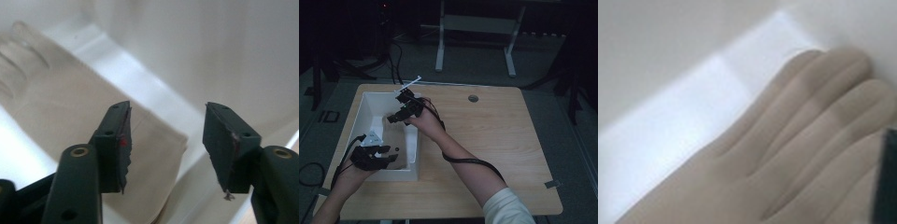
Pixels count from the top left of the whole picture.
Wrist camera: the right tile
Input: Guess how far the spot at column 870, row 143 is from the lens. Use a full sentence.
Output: Relative to the camera, the spot at column 870, row 143 sits at a depth of 8.5 inches.
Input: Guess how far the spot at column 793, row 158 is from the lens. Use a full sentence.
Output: Relative to the camera, the spot at column 793, row 158 sits at a depth of 8.6 inches.
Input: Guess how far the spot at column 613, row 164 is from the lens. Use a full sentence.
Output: Relative to the camera, the spot at column 613, row 164 sits at a depth of 10.4 inches.
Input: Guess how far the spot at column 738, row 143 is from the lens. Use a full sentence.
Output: Relative to the camera, the spot at column 738, row 143 sits at a depth of 9.2 inches.
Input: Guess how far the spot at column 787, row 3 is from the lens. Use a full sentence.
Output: Relative to the camera, the spot at column 787, row 3 sits at a depth of 11.4 inches.
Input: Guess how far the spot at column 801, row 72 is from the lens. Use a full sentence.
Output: Relative to the camera, the spot at column 801, row 72 sits at a depth of 9.5 inches.
